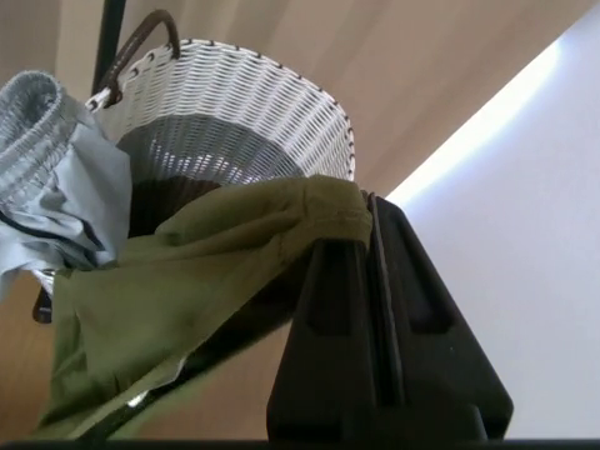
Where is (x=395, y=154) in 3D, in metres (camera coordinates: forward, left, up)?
(1.033, -0.248, 0.182)

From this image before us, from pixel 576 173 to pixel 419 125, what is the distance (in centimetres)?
36.9

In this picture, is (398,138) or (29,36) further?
(398,138)

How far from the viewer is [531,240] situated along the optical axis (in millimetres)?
746

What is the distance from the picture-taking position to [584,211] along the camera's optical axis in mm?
671

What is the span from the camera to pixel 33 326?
70.7 centimetres

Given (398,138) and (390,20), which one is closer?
(390,20)

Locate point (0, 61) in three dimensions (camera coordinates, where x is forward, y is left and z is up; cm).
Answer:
(79.0, 55.1, 30.2)

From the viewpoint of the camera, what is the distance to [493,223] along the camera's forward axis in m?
0.82

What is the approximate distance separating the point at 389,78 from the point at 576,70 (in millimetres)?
358

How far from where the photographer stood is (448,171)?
0.96m

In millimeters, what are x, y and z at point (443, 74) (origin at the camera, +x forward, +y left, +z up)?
(844, -306, 322)

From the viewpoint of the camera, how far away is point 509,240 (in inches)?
30.93

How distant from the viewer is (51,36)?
75.6 centimetres

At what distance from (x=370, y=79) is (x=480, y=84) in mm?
245

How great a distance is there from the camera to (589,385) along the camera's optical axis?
62.6 centimetres

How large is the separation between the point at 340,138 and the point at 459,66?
346 mm

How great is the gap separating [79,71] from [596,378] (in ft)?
3.54

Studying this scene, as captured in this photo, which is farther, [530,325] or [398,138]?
[398,138]

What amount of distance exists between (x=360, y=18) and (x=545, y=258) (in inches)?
22.06

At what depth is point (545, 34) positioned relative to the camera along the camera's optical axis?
76.4 centimetres
